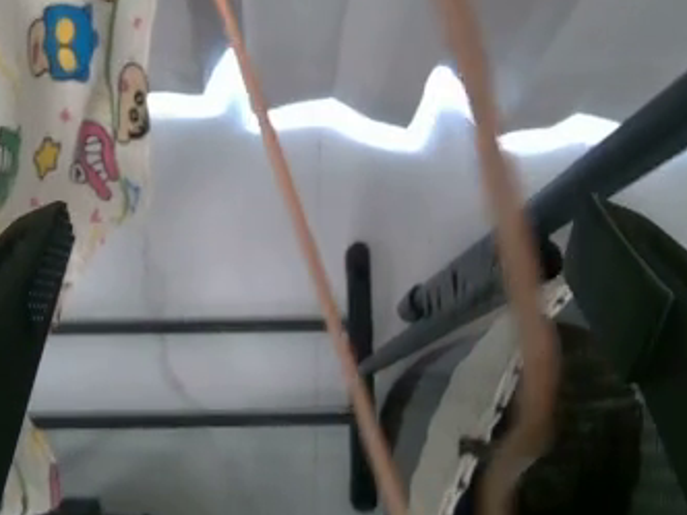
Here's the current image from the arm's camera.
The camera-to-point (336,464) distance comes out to 1.066 m.
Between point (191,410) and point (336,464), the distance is 0.245 m.
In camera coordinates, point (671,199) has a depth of 1.234 m.
